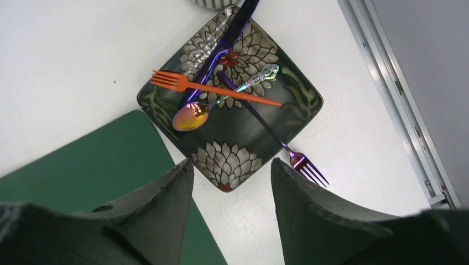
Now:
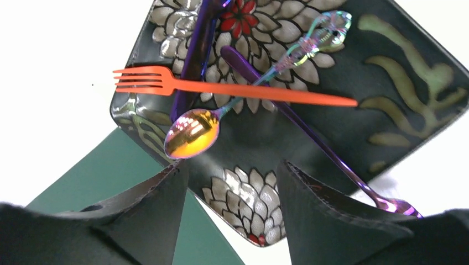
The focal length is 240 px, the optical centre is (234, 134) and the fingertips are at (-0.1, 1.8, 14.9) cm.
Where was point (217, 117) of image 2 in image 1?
[208, 108]
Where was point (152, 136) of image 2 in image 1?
[162, 117]
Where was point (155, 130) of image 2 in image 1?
[164, 113]
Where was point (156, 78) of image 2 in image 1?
[176, 80]
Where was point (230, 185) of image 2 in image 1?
[209, 152]
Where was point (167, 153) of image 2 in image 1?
[174, 125]
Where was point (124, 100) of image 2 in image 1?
[150, 90]
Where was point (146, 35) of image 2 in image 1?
[177, 56]
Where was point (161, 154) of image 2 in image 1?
[166, 128]
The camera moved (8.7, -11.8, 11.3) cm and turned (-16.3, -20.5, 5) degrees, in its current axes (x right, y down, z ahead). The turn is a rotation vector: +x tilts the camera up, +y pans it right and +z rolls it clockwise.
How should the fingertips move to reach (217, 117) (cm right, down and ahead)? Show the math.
Same point in image 1: (208, 108)
Lens distortion: small
With the camera's turn undone = (208, 108) rotated by (16.3, 20.5, -5) degrees = (291, 31)
Parallax in y = 31 - 117 = -86 px
Pixels from centre = 31 - 134 = -103 px
Depth = (focal length · move down - pixels from centre · move ahead) / parallax = (240 · (-11.8) - (-103) · 11.3) / (-86) = (-2832 - (-1163.9)) / (-86) = -1668.1 / (-86) = 19.4 cm
Right of the camera = (x - centre x) · depth / focal length = (217 - 234) · 19.4 / 240 = -1.4 cm
Down from the camera = (y - centre y) · depth / focal length = (117 - 134) · 19.4 / 240 = -1.4 cm
From the fingertips = (right, down, depth) - fingertips = (-1.4, -1.4, 19.4) - (-0.1, 1.8, 14.9) = (-1.3, -3.2, 4.5) cm
Between the fingers? no
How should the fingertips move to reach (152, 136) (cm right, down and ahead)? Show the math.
Same point in image 1: (162, 117)
Lens distortion: small
With the camera's turn undone = (162, 117) rotated by (16.3, 20.5, -5) degrees = (245, 50)
Parallax in x = 245 - 152 = 93 px
Pixels from centre = 245 - 234 = 11 px
Depth = (focal length · move right - pixels from centre · move ahead) / parallax = (240 · 8.7 - 11 · 11.3) / 93 = (2088 - 124.3) / 93 = 1963.7 / 93 = 21.1 cm
Right of the camera = (x - centre x) · depth / focal length = (152 - 234) · 21.1 / 240 = -7.2 cm
Down from the camera = (y - centre y) · depth / focal length = (136 - 134) · 21.1 / 240 = 0.2 cm
From the fingertips = (right, down, depth) - fingertips = (-7.2, 0.2, 21.1) - (-0.1, 1.8, 14.9) = (-7.1, -1.6, 6.2) cm
Between the fingers? no
